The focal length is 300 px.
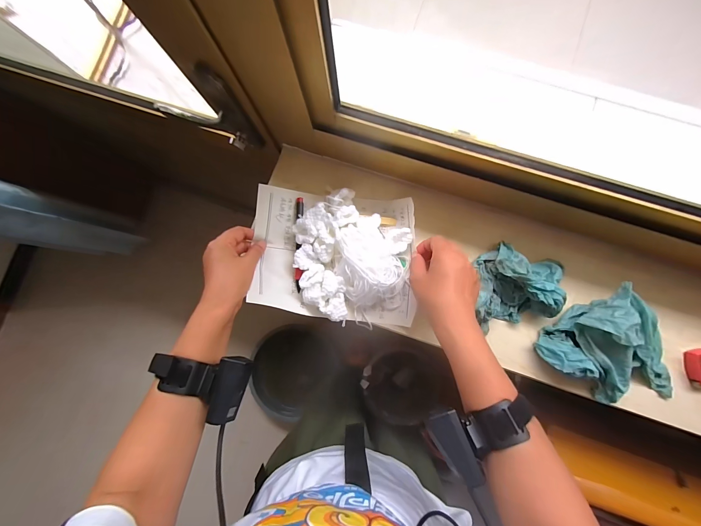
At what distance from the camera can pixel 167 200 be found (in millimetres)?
1409

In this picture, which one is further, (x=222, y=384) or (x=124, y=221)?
(x=124, y=221)

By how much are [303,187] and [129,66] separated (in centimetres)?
180.6

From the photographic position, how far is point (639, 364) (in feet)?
1.29

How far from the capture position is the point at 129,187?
1229 mm

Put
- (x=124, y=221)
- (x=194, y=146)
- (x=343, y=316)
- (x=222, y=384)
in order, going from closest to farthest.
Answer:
(x=222, y=384) → (x=343, y=316) → (x=124, y=221) → (x=194, y=146)

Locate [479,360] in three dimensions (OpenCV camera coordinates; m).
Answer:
(0.133, 0.100, 0.303)

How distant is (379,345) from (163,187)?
1213 mm

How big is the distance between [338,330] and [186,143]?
3.609 feet

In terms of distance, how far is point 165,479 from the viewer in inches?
11.43

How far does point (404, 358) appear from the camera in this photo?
51.15 inches

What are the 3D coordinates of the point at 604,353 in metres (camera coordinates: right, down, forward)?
(0.324, 0.115, 0.377)

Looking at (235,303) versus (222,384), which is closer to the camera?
(222,384)

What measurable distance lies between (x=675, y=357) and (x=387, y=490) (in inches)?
17.70

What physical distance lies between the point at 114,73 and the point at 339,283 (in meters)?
1.95

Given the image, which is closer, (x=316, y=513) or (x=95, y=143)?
(x=316, y=513)

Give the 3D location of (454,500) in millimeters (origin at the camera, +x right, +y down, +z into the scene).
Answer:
(242, 556, 690)

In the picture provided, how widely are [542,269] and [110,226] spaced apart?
1504 mm

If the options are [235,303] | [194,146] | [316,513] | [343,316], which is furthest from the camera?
[194,146]

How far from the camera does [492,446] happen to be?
281mm

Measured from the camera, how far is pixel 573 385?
0.42 metres

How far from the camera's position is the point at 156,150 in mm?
1273

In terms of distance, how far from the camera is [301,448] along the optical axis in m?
0.55
